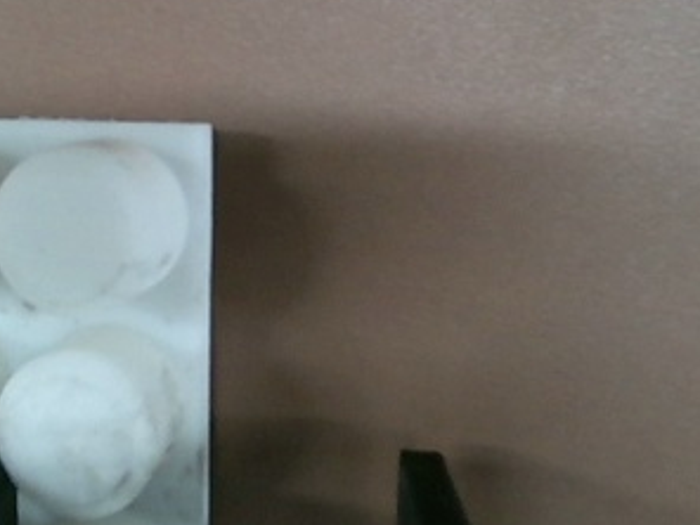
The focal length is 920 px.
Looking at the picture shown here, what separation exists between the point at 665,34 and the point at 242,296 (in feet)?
0.276

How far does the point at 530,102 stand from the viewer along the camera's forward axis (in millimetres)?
155

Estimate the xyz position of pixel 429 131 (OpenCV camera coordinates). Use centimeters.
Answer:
(1.3, -2.3, 15.7)

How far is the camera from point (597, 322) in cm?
16.1

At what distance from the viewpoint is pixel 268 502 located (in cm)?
17.0

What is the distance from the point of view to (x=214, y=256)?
6.42 inches

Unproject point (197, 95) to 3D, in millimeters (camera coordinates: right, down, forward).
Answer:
(-27, -29, 158)

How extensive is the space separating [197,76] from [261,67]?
12 mm

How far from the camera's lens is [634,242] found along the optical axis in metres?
0.158

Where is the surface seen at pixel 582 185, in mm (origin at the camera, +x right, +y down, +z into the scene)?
(39, -13, 157)

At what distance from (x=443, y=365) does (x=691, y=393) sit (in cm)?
4.1

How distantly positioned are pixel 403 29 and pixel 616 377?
0.069 meters

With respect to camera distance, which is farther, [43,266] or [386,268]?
[386,268]

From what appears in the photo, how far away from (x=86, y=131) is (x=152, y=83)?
0.068ft

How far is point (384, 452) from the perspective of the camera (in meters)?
0.167

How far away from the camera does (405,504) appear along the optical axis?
14.4 cm

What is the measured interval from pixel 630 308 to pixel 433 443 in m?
0.041

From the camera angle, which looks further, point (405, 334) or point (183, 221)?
point (405, 334)

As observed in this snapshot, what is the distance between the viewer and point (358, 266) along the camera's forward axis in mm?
162

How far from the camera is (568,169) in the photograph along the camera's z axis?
0.513ft

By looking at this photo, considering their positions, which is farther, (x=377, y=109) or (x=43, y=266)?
(x=377, y=109)
